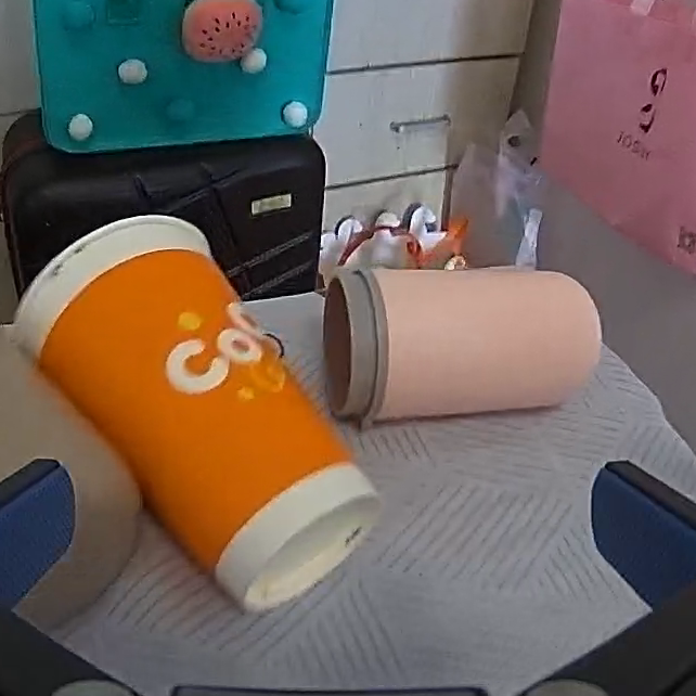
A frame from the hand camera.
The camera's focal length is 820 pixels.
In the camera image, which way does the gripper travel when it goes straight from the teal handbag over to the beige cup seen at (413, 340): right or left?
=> Right
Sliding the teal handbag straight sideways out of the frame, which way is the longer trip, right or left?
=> Right
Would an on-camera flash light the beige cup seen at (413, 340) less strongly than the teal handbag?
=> No
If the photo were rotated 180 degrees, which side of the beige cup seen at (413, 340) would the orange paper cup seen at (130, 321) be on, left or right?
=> Right
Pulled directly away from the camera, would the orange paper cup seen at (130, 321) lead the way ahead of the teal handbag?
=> No
